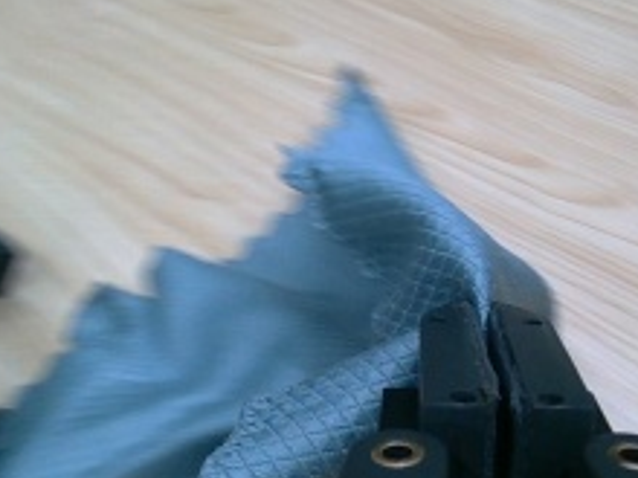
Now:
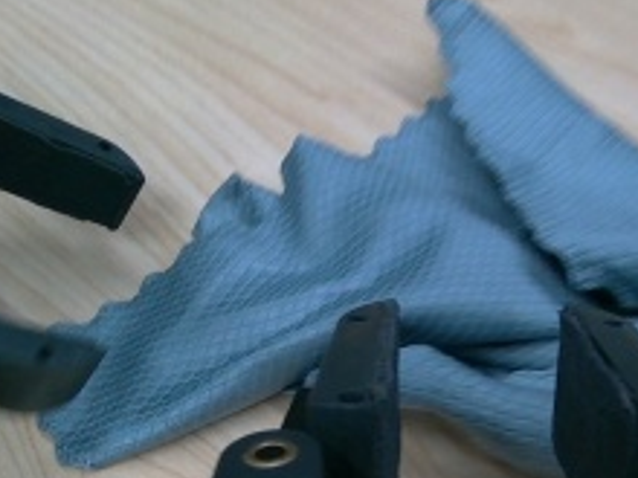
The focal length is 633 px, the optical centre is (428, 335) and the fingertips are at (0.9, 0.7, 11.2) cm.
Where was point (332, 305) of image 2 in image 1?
[187, 423]
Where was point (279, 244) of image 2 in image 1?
[144, 355]
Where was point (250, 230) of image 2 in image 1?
[115, 340]
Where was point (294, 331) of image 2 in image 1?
[149, 446]
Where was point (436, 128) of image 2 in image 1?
[307, 224]
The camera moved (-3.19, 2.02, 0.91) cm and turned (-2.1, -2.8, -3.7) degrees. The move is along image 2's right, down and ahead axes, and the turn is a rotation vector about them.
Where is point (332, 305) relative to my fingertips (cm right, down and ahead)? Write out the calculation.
In image 1: (187, 423)
Lens distortion: small
With the camera's turn undone = (187, 423) rotated by (2.1, 2.8, 3.7) degrees = (218, 384)
Disparity in x = 218 - 332 = -114 px
Pixels from centre = 218 - 428 = -210 px
Depth = (focal length * move right - pixels from centre * move ahead) / disparity = (633 * (-3.19) - (-210) * 0.91) / (-114) = (-2019.27 - (-191.1)) / (-114) = -1828.17 / (-114) = 16.0 cm
Right of the camera = (x - centre x) * depth / focal length = (332 - 428) * 16.0 / 633 = -2.4 cm
Down from the camera = (y - centre y) * depth / focal length = (305 - 335) * 16.0 / 633 = -0.8 cm
From the fingertips = (right, down, depth) - fingertips = (-2.4, -0.8, 16.0) - (0.9, 0.7, 11.2) = (-3.3, -1.5, 4.8) cm
Between the fingers? no
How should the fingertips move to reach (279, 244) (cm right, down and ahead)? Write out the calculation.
In image 1: (144, 355)
Lens distortion: small
With the camera's turn undone = (144, 355) rotated by (2.1, 2.8, 3.7) degrees = (180, 315)
Disparity in x = 180 - 279 = -99 px
Pixels from centre = 180 - 428 = -248 px
Depth = (focal length * move right - pixels from centre * move ahead) / disparity = (633 * (-3.19) - (-248) * 0.91) / (-99) = (-2019.27 - (-225.68)) / (-99) = -1793.59 / (-99) = 18.1 cm
Right of the camera = (x - centre x) * depth / focal length = (279 - 428) * 18.1 / 633 = -4.3 cm
Down from the camera = (y - centre y) * depth / focal length = (244 - 335) * 18.1 / 633 = -2.6 cm
From the fingertips = (right, down, depth) - fingertips = (-4.3, -2.6, 18.1) - (0.9, 0.7, 11.2) = (-5.2, -3.3, 6.9) cm
Between the fingers? no
